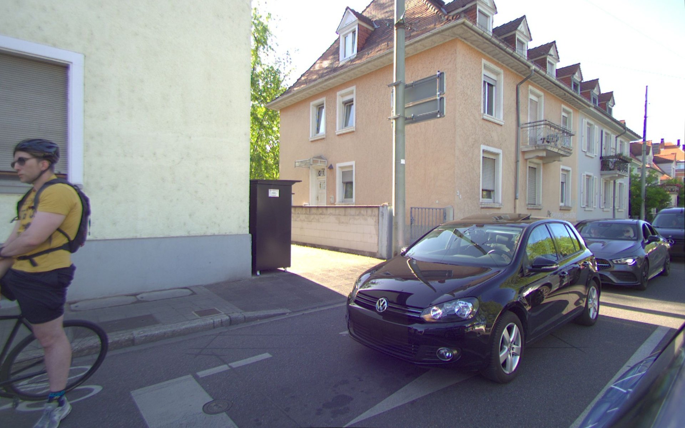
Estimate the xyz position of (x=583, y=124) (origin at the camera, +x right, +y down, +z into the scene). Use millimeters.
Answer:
(14375, -4818, 20688)

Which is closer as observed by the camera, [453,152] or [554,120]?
[453,152]

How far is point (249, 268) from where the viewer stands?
785cm

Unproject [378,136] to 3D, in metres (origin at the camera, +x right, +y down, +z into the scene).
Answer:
(1.71, -2.98, 14.84)

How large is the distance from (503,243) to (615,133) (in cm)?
2583

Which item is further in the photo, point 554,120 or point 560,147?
point 554,120

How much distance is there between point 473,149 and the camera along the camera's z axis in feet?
42.2

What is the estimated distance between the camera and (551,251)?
4.39 m

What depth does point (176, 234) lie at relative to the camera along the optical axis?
20.8 feet

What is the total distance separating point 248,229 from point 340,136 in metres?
10.4

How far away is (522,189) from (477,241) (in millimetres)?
11806

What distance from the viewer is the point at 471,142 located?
12713 millimetres

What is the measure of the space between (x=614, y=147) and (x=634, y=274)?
76.0ft

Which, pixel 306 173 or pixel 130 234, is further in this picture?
pixel 306 173

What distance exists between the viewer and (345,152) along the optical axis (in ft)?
54.1

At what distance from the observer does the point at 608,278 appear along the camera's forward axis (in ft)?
23.3

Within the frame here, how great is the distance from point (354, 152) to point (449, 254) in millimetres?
11194

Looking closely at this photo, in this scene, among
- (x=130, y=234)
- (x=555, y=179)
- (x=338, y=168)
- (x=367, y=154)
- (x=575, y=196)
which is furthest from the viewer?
(x=575, y=196)

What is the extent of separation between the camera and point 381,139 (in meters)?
14.7

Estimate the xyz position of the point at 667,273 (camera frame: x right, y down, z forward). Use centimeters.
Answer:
(828, 153, 889)

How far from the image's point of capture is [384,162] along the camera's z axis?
47.9ft

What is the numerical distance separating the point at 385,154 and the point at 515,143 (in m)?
5.57

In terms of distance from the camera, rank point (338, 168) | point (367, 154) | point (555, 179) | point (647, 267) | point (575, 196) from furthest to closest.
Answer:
point (575, 196) → point (555, 179) → point (338, 168) → point (367, 154) → point (647, 267)
